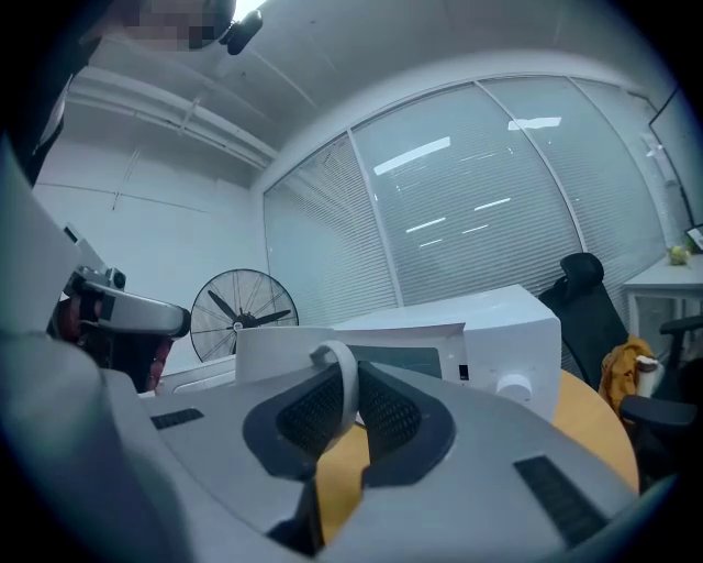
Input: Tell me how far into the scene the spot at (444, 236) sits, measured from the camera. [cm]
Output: 78.6 centimeters
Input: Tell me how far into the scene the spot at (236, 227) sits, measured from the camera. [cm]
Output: 145.5 centimeters
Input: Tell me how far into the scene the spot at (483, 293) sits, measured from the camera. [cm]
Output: 33.6 centimeters
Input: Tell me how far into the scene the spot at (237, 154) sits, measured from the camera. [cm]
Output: 125.4 centimeters
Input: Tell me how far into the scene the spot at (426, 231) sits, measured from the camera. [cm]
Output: 82.8 centimeters
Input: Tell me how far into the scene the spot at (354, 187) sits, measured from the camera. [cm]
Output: 104.6 centimeters
